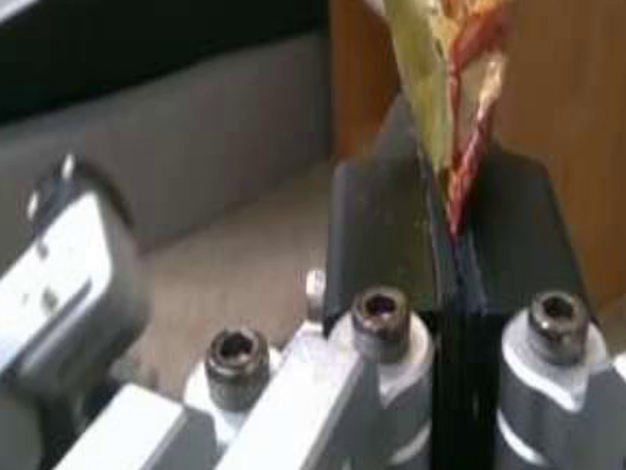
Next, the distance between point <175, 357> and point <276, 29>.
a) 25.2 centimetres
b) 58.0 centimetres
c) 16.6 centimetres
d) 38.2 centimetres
d) 38.2 centimetres
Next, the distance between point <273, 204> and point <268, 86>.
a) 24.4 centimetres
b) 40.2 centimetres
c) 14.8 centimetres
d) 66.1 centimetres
c) 14.8 centimetres
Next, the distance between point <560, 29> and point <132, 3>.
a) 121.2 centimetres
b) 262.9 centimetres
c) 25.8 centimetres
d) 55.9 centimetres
d) 55.9 centimetres
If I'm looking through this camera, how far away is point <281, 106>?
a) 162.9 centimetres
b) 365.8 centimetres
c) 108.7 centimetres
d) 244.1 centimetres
c) 108.7 centimetres
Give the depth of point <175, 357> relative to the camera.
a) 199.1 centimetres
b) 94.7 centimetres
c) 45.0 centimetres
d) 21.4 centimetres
b) 94.7 centimetres
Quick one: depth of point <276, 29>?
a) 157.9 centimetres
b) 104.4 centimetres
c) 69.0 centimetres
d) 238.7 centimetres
b) 104.4 centimetres
